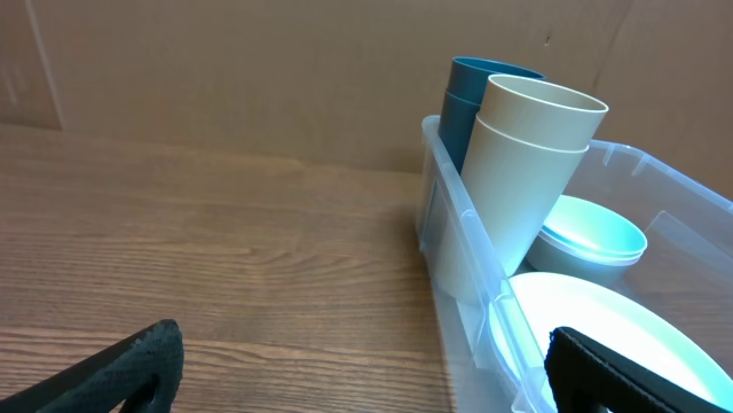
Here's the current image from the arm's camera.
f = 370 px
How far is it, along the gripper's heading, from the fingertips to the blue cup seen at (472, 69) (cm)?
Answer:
29.0 cm
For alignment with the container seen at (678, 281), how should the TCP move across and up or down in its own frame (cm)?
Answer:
right 31.5 cm, then down 15.9 cm
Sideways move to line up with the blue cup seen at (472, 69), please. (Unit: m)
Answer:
right 0.095 m
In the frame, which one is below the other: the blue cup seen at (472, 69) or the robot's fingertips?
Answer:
the robot's fingertips
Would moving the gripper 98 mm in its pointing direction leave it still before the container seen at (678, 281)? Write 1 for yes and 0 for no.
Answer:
1
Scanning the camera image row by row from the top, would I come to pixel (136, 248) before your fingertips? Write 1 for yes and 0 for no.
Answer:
1
